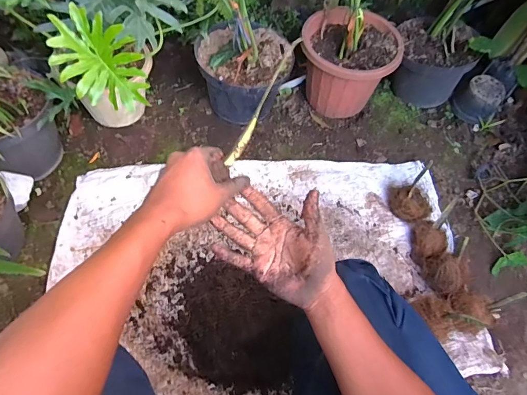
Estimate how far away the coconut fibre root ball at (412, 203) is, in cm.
97.4
